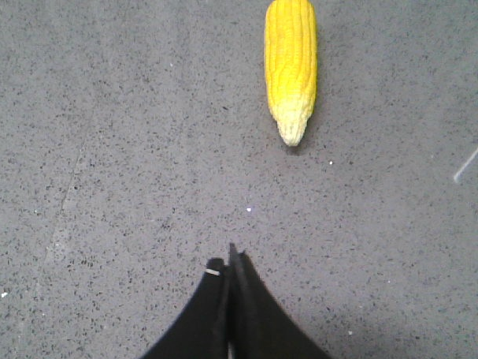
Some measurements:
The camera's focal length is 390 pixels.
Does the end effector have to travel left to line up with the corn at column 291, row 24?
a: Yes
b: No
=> b
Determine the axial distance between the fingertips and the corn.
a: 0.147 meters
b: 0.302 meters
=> b
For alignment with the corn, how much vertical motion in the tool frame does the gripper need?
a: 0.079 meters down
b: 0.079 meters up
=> b
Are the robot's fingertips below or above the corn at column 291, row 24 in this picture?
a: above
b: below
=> b
